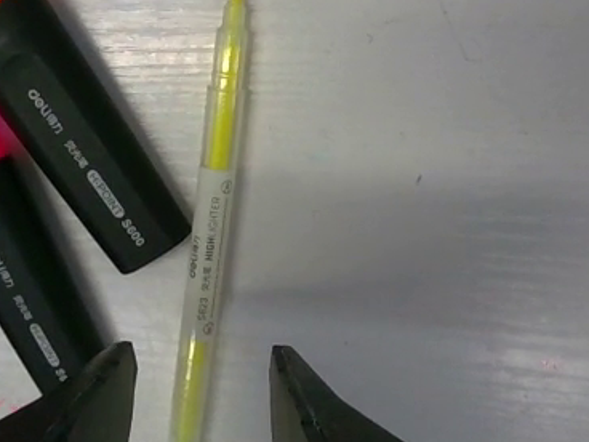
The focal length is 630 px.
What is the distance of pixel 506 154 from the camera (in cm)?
16.6

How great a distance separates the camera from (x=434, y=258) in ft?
0.57

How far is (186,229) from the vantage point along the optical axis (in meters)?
0.17

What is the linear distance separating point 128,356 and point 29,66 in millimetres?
75

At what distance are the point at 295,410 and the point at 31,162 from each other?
0.365 ft

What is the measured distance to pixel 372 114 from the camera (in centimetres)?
16.5

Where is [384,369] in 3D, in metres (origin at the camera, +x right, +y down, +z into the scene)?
(0.026, 0.042, 0.180)

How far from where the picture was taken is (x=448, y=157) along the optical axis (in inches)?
6.57

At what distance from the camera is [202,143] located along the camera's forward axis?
16.8cm

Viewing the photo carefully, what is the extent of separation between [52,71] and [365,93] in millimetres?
78

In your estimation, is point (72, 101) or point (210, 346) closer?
point (72, 101)

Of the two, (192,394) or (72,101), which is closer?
(72,101)

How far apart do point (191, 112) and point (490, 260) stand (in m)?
0.09

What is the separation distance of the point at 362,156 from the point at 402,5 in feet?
0.12

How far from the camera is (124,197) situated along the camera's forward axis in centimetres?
16.0

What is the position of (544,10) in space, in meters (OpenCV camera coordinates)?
(0.058, -0.049, 0.159)

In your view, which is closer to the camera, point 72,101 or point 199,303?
point 72,101

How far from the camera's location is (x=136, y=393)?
18.6 centimetres

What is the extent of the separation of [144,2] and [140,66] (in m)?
0.02

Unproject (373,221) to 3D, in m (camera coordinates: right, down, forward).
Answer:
(0.021, 0.000, 0.171)

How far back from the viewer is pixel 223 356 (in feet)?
0.60
